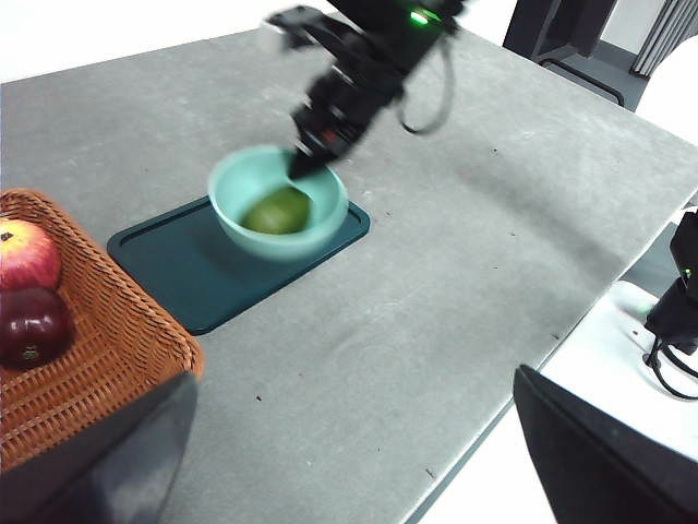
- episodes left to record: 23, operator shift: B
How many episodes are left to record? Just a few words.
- 23 episodes left
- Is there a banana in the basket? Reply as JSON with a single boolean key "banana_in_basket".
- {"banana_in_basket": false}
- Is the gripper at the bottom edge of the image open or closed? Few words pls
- It's open.
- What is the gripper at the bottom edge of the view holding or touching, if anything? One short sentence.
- The gripper at the bottom edge isn't holding anything.
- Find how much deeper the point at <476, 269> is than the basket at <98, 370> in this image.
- 167 millimetres
